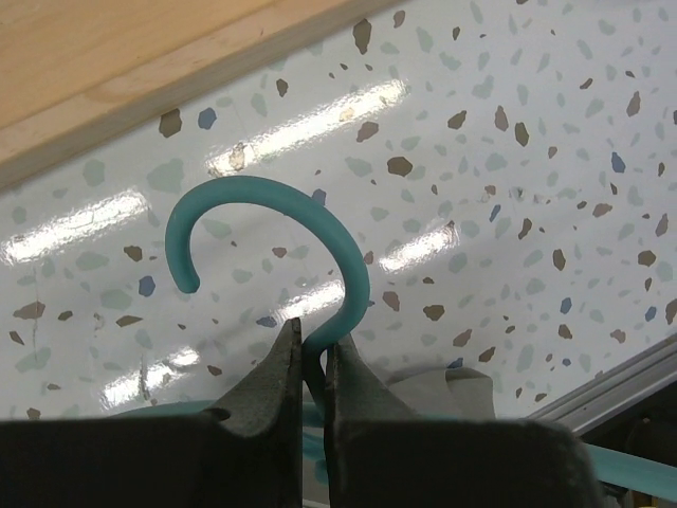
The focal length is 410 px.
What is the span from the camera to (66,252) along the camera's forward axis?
0.293 meters

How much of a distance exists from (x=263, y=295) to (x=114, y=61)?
0.635ft

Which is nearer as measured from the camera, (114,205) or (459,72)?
(114,205)

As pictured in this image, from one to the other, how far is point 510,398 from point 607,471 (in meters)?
0.297

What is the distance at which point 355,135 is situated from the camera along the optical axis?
32.3 centimetres

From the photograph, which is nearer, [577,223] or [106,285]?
[106,285]

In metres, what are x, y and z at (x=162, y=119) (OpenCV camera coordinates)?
(-0.131, -0.099, 0.293)

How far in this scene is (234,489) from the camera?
41 mm

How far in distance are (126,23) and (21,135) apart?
0.343ft

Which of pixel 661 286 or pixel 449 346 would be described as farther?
pixel 661 286

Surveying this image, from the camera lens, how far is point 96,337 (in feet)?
1.003

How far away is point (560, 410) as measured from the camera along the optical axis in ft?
1.322

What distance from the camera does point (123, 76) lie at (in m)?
0.238

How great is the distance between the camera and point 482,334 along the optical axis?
373 millimetres

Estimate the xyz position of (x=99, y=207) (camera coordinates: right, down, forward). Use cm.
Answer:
(-17.6, -3.5, 29.3)

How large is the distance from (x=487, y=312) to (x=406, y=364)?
86 millimetres

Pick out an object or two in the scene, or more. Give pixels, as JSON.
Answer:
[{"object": "hanger", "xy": [264, 189]}]

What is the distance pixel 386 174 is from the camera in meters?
0.333
